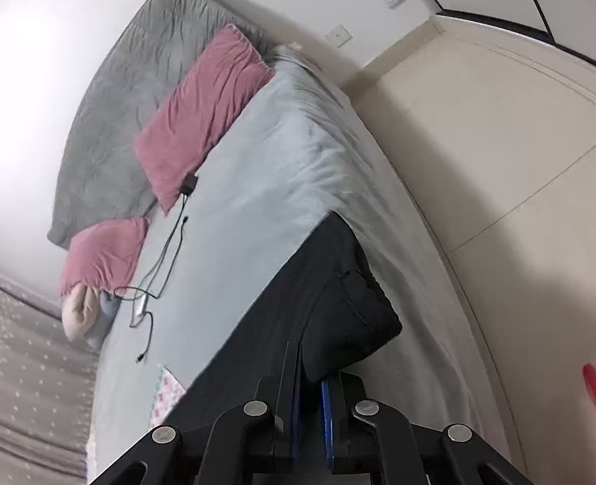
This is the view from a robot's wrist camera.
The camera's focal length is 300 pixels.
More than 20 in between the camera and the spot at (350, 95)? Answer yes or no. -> yes
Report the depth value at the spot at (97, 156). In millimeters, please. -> ~1218 mm
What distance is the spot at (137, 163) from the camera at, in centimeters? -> ~126.9 cm
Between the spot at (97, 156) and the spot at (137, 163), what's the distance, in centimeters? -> ~24.4 cm
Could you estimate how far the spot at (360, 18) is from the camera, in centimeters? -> ~101.6 cm
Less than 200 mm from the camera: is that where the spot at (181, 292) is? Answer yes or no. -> no
